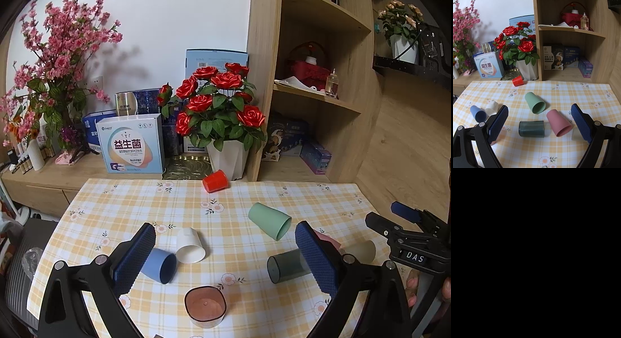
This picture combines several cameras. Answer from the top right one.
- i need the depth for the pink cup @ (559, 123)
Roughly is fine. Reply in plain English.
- From where the picture was taken, the pink cup @ (559, 123) is about 27 cm away.
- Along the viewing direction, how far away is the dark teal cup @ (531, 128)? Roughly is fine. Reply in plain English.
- From the viewpoint of this photo, the dark teal cup @ (531, 128) is 27 cm away.
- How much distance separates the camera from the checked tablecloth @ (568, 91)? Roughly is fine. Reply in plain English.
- The checked tablecloth @ (568, 91) lies at roughly 49 cm from the camera.
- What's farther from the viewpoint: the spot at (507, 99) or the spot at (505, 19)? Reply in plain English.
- Seen from the camera, of the spot at (507, 99) and the spot at (505, 19) the further one is the spot at (505, 19).
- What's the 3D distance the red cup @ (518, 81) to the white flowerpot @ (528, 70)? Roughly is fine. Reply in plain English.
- From the red cup @ (518, 81) to the white flowerpot @ (528, 70) it is 10 cm.
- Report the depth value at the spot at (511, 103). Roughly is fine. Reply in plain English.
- In camera coordinates, the spot at (511, 103) has a depth of 45 cm.
